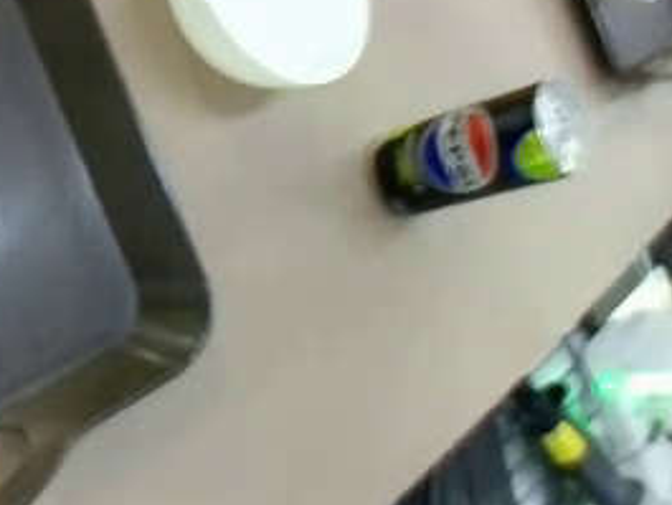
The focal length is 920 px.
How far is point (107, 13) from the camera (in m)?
0.41
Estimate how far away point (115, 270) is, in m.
0.39
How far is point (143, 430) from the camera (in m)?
0.38
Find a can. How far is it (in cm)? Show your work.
Location: (516, 140)
Edges: (468, 108), (493, 190)
Size in pixels = √((493 − 468)² + (190 − 108)²) = 86 px
True size ≈ 4.3 cm
Distance from the camera = focal length × true size ÷ size in pixels = 920 × 4.3 ÷ 86 = 46.0 cm
